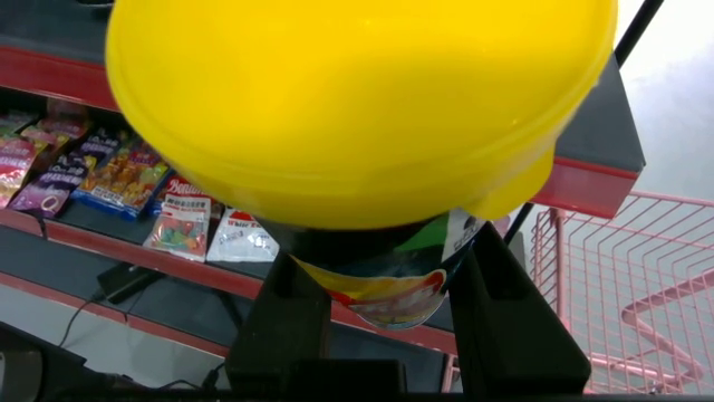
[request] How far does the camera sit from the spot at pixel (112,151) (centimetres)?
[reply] 79.9 cm.
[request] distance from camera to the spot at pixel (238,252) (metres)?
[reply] 0.670 m.
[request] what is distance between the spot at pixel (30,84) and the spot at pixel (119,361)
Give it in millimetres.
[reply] 916 mm.
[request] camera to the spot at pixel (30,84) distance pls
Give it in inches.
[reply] 14.3 in.
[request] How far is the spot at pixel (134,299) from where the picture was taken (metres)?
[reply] 1.040 m.
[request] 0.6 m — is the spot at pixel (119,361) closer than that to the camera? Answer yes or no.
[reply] No.
